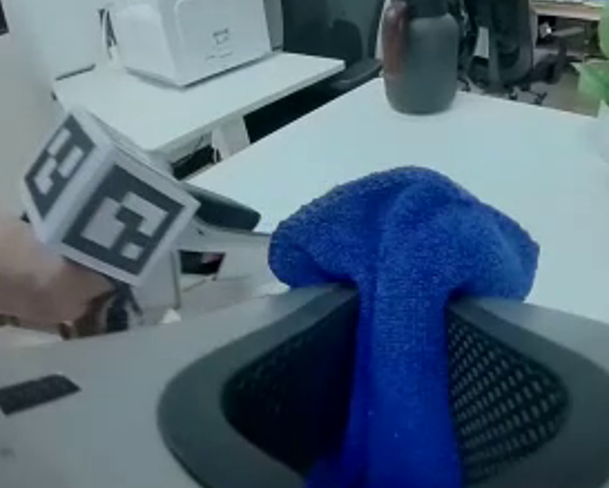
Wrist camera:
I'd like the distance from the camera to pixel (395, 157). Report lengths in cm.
45.4 centimetres or so.
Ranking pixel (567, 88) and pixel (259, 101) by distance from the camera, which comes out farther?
Pixel (567, 88) is further away.
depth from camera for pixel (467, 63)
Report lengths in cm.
The camera is 146.8 centimetres from pixel (467, 63).
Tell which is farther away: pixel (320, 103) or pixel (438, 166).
Pixel (320, 103) is further away.
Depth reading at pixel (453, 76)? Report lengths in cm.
Roughly 47.1 centimetres.
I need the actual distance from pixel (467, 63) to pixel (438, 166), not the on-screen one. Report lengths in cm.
Roughly 150.6 centimetres.
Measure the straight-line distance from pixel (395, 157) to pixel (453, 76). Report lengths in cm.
Close to 19.1 centimetres.
